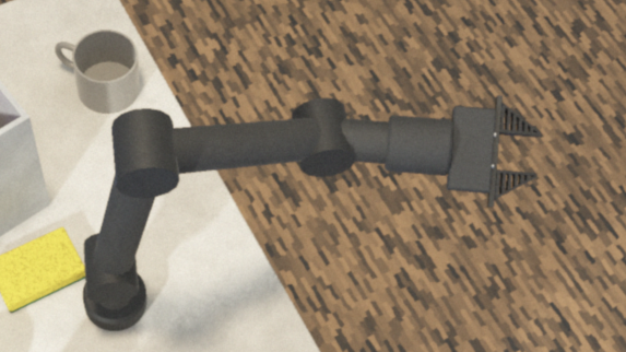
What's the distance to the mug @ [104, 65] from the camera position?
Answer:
4.8 feet
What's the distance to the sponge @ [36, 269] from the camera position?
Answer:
4.2 feet
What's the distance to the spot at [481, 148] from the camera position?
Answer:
3.7 feet
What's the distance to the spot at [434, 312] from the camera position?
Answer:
7.3 feet
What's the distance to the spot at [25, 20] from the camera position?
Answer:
4.9 feet
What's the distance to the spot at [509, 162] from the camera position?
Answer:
8.0 feet
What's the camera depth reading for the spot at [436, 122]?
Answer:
3.7 feet
